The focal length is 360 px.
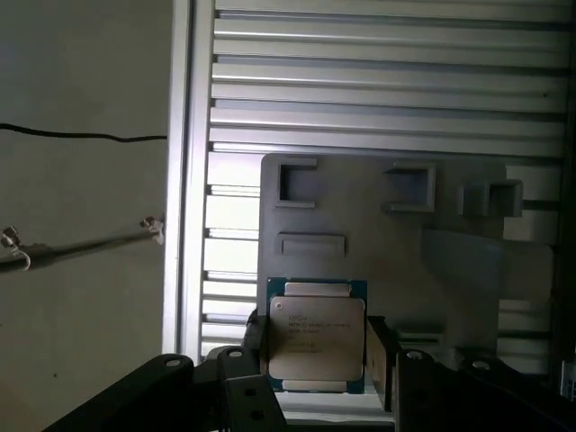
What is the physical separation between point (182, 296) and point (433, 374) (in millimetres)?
273

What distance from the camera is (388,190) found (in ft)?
1.035

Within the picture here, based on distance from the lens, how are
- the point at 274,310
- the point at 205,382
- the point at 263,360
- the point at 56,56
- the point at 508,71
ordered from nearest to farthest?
the point at 205,382, the point at 263,360, the point at 274,310, the point at 508,71, the point at 56,56

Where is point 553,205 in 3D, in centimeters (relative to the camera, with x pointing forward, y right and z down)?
(31.8, 23.9, -1.3)

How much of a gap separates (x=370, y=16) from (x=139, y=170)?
3.291 ft

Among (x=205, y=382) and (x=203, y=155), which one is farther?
(x=203, y=155)

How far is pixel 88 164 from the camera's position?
115.3cm

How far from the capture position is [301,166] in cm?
28.4

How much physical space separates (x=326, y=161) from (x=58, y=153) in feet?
3.813

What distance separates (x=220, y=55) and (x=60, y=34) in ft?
3.806

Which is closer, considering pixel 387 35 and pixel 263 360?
pixel 263 360

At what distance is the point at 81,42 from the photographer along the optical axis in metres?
1.143

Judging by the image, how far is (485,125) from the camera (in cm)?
31.7

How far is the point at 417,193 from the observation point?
0.303 metres

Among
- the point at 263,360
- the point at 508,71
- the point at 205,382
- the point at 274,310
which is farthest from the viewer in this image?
the point at 508,71

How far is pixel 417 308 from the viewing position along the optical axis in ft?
1.049

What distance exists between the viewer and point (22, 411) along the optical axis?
121.2 centimetres

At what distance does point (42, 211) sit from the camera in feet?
3.815

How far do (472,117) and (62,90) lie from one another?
1.274 meters

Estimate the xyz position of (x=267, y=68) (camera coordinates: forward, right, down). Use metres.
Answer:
(0.321, -0.019, -0.137)

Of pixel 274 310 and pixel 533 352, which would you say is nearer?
pixel 274 310

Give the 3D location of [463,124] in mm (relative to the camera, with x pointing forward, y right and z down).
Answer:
(318, 157, -86)

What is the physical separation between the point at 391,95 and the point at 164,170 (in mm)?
971
